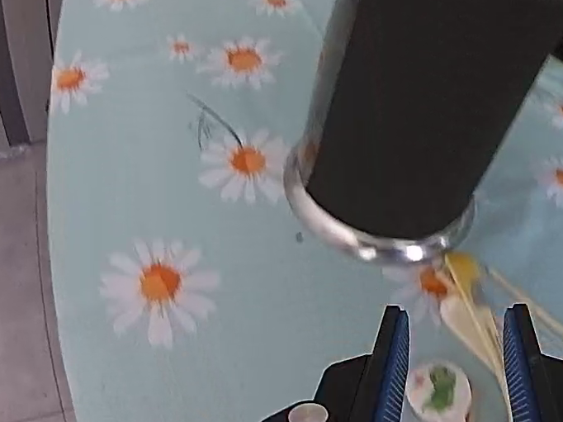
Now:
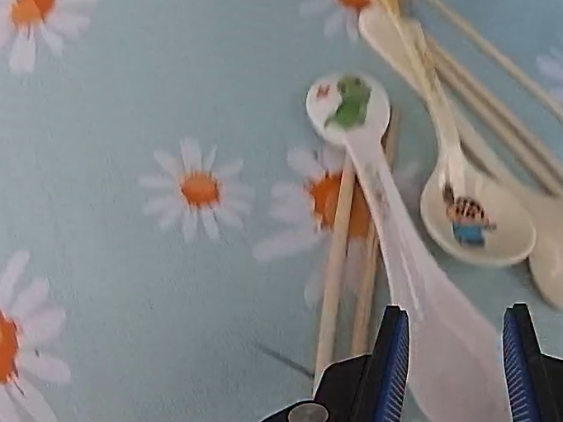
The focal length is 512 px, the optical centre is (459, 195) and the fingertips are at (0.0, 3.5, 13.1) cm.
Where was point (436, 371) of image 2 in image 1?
out of view
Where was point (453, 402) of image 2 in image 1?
out of view
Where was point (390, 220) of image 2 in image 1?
out of view
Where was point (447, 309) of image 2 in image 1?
out of view
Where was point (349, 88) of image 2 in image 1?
[439, 377]
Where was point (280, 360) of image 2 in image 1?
out of view
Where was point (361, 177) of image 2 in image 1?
out of view
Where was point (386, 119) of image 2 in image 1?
[468, 399]
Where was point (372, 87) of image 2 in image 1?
[456, 374]
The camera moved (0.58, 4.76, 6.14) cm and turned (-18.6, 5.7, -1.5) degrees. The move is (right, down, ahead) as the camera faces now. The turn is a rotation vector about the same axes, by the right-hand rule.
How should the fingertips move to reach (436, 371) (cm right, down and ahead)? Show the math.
Same point in image 1: out of view, so can't triangulate
Estimated depth: about 15.7 cm
Right of the camera: about -0.7 cm
Down from the camera: about 5.7 cm
From the fingertips = (right, down, depth) - fingertips = (-0.7, 5.7, 15.7) - (0.0, 3.5, 13.1) = (-0.7, 2.2, 2.6) cm
Between the fingers? no
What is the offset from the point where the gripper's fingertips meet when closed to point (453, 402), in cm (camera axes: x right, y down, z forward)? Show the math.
Same point in image 1: out of view, so can't triangulate
Estimated depth: about 15.6 cm
Right of the camera: about -0.2 cm
Down from the camera: about 6.7 cm
From the fingertips = (right, down, depth) - fingertips = (-0.2, 6.7, 15.6) - (0.0, 3.5, 13.1) = (-0.2, 3.2, 2.5) cm
Between the fingers? no
